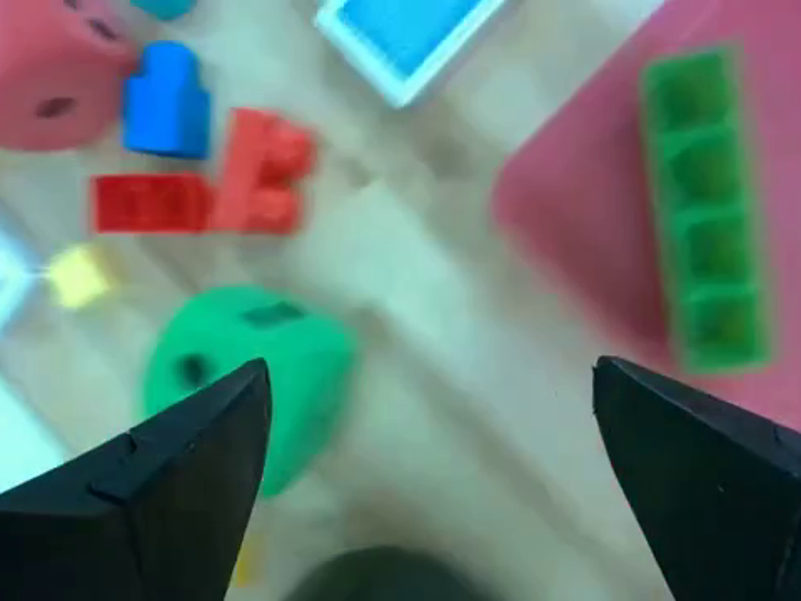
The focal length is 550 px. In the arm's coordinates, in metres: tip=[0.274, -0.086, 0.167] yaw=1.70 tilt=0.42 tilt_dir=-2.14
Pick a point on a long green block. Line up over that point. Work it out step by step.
Long green block: at (695, 119)
Where the gripper would land: (527, 304)
Error right in the image ≈ 0.067 m
Error up in the image ≈ 0.079 m
Image right, in the arm's axes = (cos(yaw), sin(yaw)) = (cos(1.70), sin(1.70)) = (-0.129, 0.992)
Image up, in the arm's axes = (-sin(yaw), cos(yaw)) = (-0.992, -0.129)
Move = error right * image right + error up * image up = 0.067 * (-0.129, 0.992) + 0.079 * (-0.992, -0.129) = (-0.087, 0.056) m
Goal = tip + move = (0.274, -0.086) + (-0.087, 0.056) = (0.187, -0.030) m
Length of the move = sqrt((-0.087)^2 + 0.056^2) = 0.103 m
Lined up to begin with (within 0.02 m)? 0.103 >= 0.02, so no
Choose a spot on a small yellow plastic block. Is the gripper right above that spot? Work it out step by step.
Small yellow plastic block: at (80, 277)
Where the gripper would land: (527, 304)
Error right in the image ≈ -0.257 m
Error up in the image ≈ 0.010 m
Image right, in the arm's axes = (cos(yaw), sin(yaw)) = (cos(1.70), sin(1.70)) = (-0.129, 0.992)
Image up, in the arm's axes = (-sin(yaw), cos(yaw)) = (-0.992, -0.129)
Move = error right * image right + error up * image up = -0.257 * (-0.129, 0.992) + 0.010 * (-0.992, -0.129) = (0.023, -0.256) m
Goal = tip + move = (0.274, -0.086) + (0.023, -0.256) = (0.297, -0.342) m
Length of the move = sqrt(0.023^2 + (-0.256)^2) = 0.257 m
Lined up (within 0.02 m)? 0.257 >= 0.02, so no
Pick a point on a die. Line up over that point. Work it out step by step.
Die: at (17, 67)
Where the gripper would land: (527, 304)
Error right in the image ≈ -0.227 m
Error up in the image ≈ 0.112 m
Image right, in the arm's axes = (cos(yaw), sin(yaw)) = (cos(1.70), sin(1.70)) = (-0.129, 0.992)
Image up, in the arm's axes = (-sin(yaw), cos(yaw)) = (-0.992, -0.129)
Move = error right * image right + error up * image up = -0.227 * (-0.129, 0.992) + 0.112 * (-0.992, -0.129) = (-0.082, -0.240) m
Goal = tip + move = (0.274, -0.086) + (-0.082, -0.240) = (0.192, -0.326) m
Length of the move = sqrt((-0.082)^2 + (-0.240)^2) = 0.254 m
Lined up to begin with (within 0.02 m)? 0.254 >= 0.02, so no
